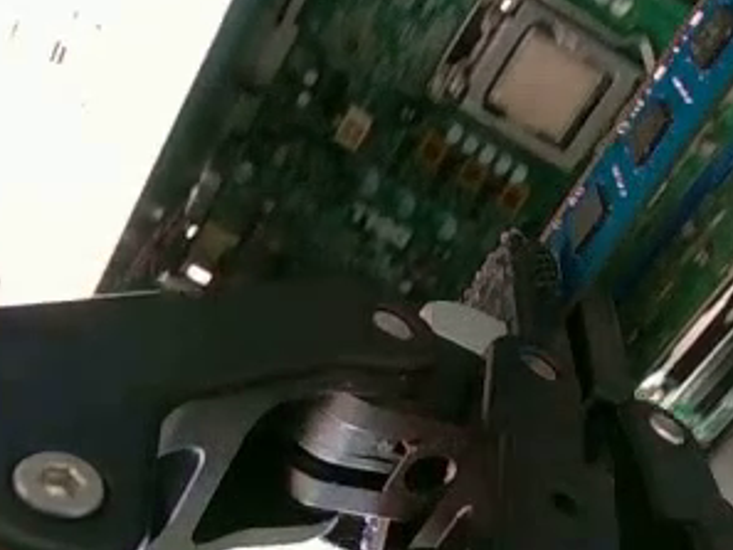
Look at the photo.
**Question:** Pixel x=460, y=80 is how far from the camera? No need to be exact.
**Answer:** About 37 centimeters.

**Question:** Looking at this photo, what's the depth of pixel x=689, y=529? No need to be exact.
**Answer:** About 10 centimeters.

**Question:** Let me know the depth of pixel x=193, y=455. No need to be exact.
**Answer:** About 10 centimeters.

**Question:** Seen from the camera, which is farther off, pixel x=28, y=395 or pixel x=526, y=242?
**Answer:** Pixel x=526, y=242.

